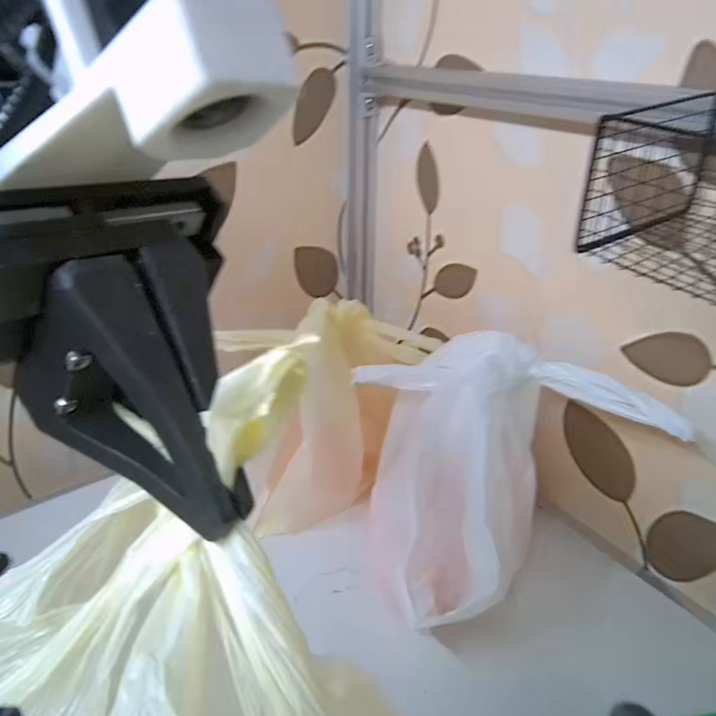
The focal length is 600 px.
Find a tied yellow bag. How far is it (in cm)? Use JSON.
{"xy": [331, 443], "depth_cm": 66.3}
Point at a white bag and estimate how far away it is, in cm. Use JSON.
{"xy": [456, 476], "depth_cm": 54.5}
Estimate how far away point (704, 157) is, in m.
0.49
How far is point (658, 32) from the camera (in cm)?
50.8
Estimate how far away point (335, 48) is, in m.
0.81
